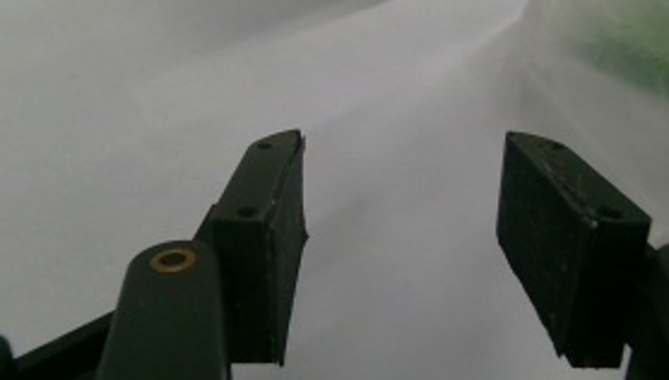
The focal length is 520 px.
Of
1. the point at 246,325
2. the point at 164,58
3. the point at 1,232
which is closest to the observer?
the point at 246,325

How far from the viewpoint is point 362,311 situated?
14.1 centimetres

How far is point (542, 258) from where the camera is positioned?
0.289 feet

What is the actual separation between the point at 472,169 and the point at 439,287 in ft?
0.13

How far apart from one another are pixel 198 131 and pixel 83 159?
31 millimetres

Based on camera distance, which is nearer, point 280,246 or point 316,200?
point 280,246

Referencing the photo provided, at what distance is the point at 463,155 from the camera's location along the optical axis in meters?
0.17

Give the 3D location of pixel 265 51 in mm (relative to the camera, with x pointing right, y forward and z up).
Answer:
(-22, 163, 44)

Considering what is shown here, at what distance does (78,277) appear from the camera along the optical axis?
130mm

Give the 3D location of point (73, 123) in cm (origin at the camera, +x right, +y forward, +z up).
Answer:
(-7.1, 14.3, 1.8)

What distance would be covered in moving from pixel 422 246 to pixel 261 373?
56 mm

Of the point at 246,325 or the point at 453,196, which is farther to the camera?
the point at 453,196

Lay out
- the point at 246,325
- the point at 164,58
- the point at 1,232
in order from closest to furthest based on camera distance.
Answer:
1. the point at 246,325
2. the point at 1,232
3. the point at 164,58

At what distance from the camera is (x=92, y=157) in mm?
141

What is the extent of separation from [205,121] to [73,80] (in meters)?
0.04

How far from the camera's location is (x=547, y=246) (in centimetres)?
8.6

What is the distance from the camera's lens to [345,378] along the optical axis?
135 millimetres

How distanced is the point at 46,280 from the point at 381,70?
0.11 meters

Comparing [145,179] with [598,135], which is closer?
[145,179]

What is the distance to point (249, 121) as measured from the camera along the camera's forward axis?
0.506ft

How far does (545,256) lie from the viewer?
87 mm

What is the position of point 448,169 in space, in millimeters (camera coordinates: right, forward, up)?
(36, 162, 6)
